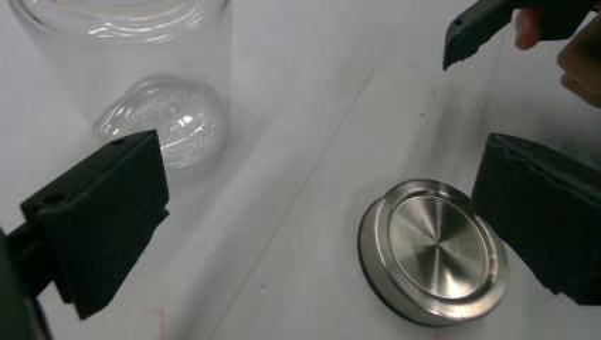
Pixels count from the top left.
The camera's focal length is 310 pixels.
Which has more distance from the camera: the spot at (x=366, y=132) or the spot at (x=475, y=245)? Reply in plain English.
Seen from the camera, of the spot at (x=475, y=245) and the spot at (x=366, y=132) the further one is the spot at (x=366, y=132).
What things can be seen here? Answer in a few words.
Glass jar, metal lid, black grippers, part of a hand
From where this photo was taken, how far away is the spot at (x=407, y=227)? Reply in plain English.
The z-distance from the camera to the spot at (x=407, y=227) is 15.4cm.
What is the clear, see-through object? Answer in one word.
Jar
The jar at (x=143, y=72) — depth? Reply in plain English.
The estimated depth of the jar at (x=143, y=72) from the camera is 19.6cm.
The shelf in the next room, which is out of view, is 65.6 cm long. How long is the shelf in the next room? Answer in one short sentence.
The shelf in the next room is 65.6 cm long.
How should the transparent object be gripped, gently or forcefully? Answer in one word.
Gently
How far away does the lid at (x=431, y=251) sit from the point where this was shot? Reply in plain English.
The camera is separated from the lid at (x=431, y=251) by 15.0cm.
